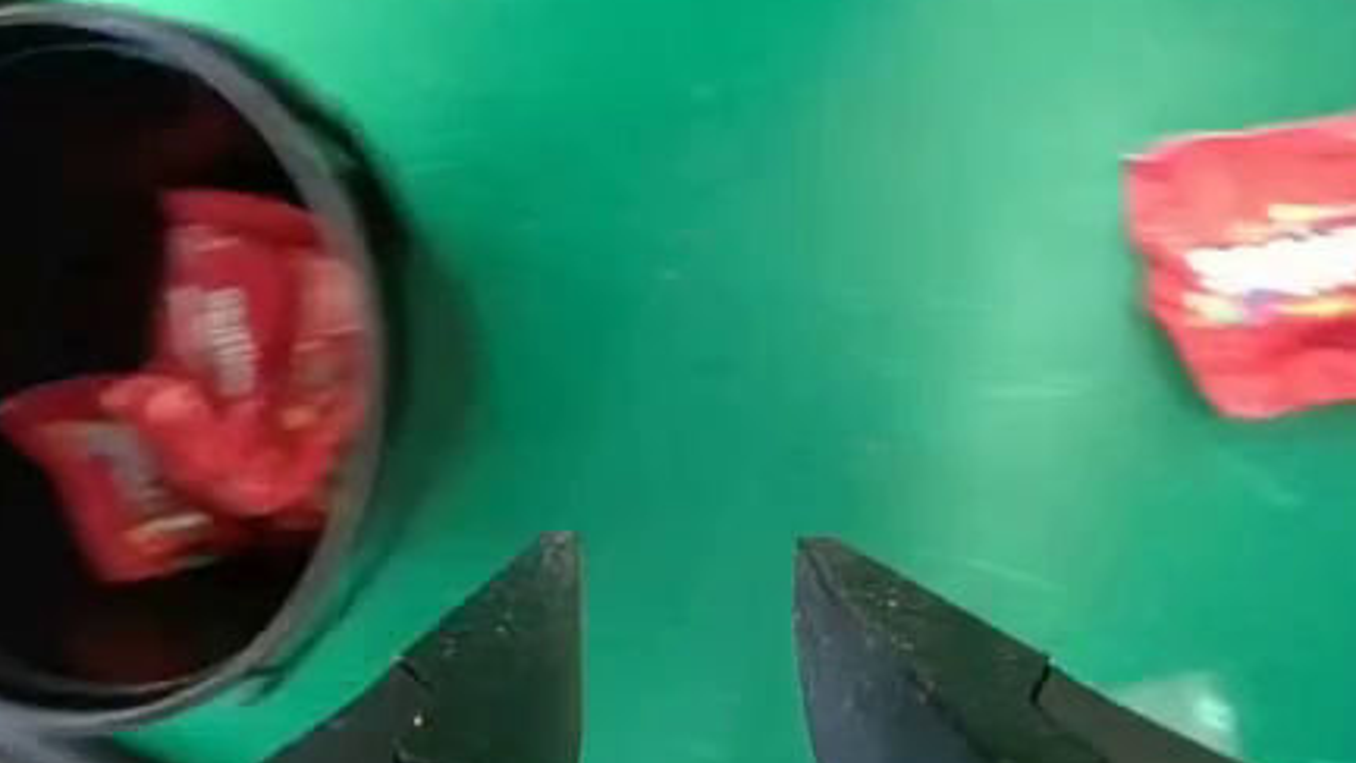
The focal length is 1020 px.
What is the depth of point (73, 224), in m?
0.28
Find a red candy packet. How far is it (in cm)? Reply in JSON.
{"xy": [1297, 221], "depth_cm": 25.4}
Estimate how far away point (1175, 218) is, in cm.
26.1
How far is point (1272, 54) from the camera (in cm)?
26.2
